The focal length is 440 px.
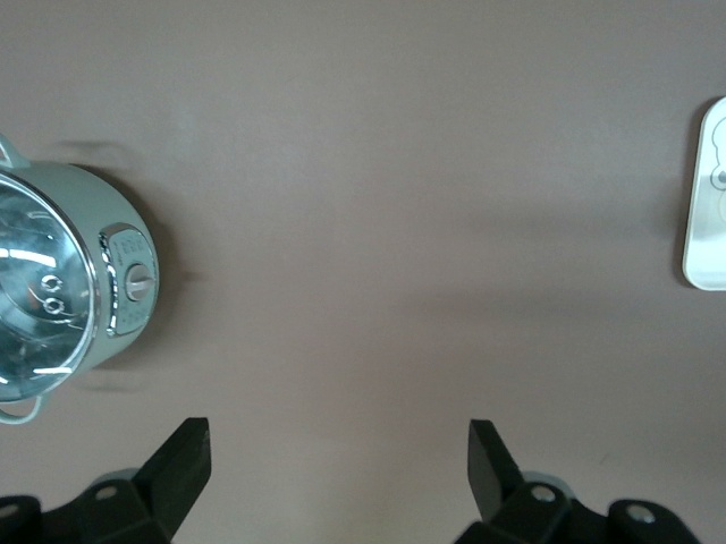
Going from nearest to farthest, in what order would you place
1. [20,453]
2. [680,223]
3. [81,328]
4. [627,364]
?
[81,328]
[680,223]
[627,364]
[20,453]

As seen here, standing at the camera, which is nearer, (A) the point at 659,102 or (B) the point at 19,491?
(A) the point at 659,102

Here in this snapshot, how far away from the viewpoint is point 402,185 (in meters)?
0.52

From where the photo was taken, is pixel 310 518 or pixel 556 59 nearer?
pixel 556 59

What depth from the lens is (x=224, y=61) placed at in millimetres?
499

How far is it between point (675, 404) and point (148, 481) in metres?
0.65

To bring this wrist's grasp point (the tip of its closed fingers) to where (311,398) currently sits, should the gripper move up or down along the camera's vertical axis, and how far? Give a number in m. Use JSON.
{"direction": "down", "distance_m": 0.099}

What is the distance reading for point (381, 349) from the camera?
22.17 inches

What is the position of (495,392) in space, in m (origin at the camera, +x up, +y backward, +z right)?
(-0.150, -0.569, 0.167)

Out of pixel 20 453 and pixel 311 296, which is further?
pixel 20 453

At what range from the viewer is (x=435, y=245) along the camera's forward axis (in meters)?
0.53

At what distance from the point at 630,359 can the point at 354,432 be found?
367 millimetres

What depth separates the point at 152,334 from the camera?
0.57 meters

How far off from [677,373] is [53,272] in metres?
0.74

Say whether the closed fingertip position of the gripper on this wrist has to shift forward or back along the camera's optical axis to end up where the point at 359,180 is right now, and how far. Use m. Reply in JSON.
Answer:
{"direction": "forward", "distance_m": 0.357}

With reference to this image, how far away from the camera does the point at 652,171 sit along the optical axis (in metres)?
0.50

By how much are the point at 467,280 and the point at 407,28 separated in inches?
11.65

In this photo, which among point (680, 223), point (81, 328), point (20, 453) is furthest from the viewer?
point (20, 453)

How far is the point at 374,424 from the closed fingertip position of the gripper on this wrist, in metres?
0.44

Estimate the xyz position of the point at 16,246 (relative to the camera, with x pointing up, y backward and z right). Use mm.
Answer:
(32, -464, -373)

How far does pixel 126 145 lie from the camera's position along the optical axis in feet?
1.72

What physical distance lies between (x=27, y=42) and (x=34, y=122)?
0.288ft

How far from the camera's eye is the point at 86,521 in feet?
0.31

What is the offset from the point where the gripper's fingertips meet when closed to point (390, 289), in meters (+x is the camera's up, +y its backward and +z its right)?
(0.047, -0.382, 0.040)

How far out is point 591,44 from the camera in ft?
1.57

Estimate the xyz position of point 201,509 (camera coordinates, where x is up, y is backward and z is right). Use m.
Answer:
(-0.334, -0.625, -0.237)

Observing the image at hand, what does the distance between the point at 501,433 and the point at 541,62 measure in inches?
17.97
